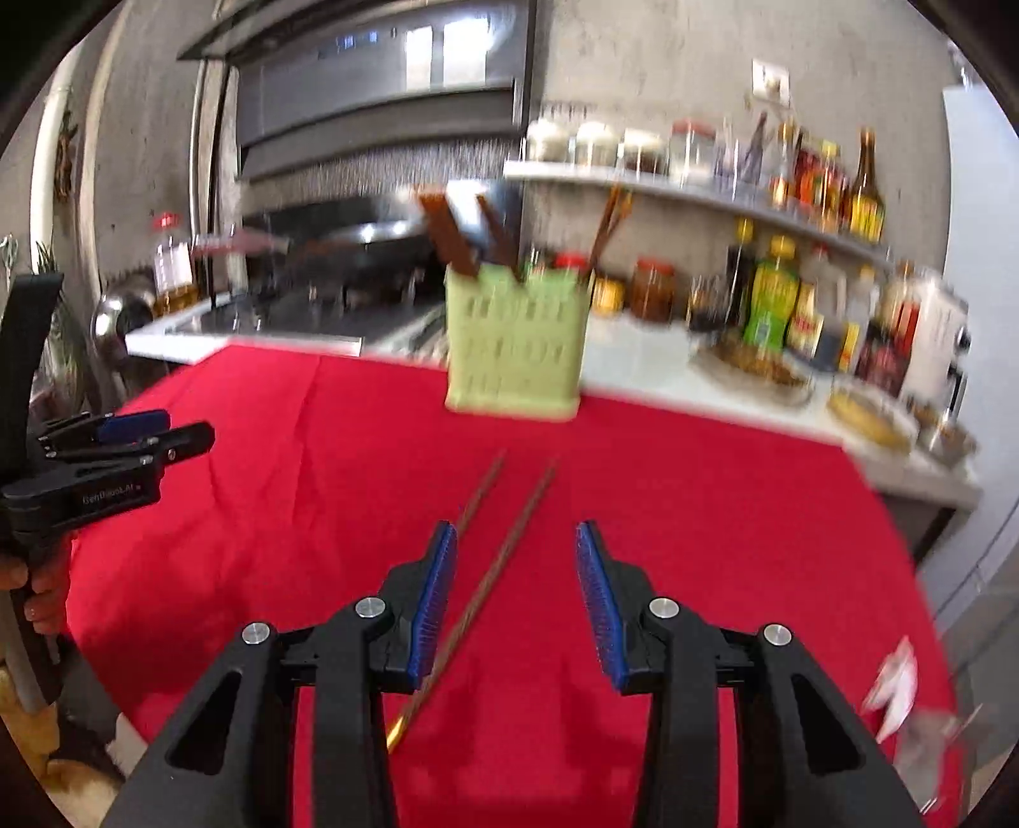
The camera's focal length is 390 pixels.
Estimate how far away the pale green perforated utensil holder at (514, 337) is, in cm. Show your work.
True span ≈ 13.4 cm
Edges: (448, 336), (583, 347)
Span in pixels = √((583 - 448)² + (347 - 336)²) = 135 px
Depth = focal length · true span / span in pixels = 390 · 13.4 / 135 = 38.7 cm
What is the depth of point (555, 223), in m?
0.765
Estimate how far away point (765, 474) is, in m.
0.338
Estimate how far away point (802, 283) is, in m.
0.612
